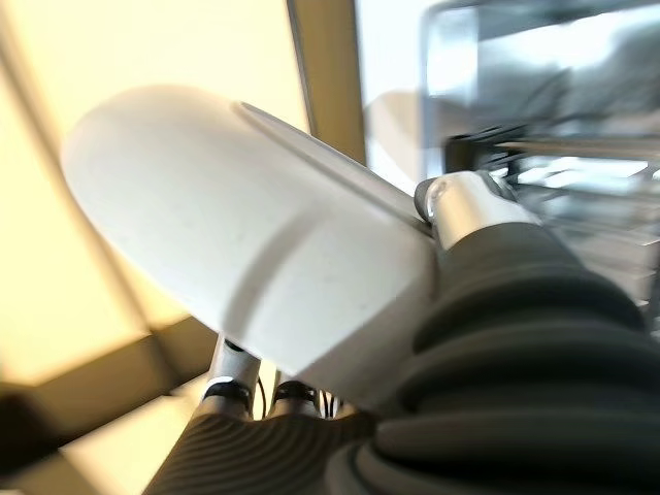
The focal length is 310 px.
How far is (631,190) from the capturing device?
246mm

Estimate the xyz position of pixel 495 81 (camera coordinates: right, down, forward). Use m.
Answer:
(0.140, -0.137, 0.253)

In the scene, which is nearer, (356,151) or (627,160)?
(627,160)

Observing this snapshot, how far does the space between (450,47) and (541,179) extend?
14.4 centimetres

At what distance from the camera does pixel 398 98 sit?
313 millimetres

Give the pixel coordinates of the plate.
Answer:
[238,228]

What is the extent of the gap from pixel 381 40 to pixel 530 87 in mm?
140

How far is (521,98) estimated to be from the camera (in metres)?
0.25

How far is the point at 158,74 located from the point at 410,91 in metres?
0.23

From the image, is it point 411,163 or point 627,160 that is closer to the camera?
point 627,160

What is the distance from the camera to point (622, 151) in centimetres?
23.5

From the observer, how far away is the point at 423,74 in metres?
0.28

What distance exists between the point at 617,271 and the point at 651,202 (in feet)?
0.21

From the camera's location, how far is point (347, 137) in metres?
0.37

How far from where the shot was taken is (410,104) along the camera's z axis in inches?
11.93

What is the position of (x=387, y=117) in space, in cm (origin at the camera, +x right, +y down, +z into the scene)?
(6.9, -14.2, 33.2)

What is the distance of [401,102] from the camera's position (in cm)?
31.1
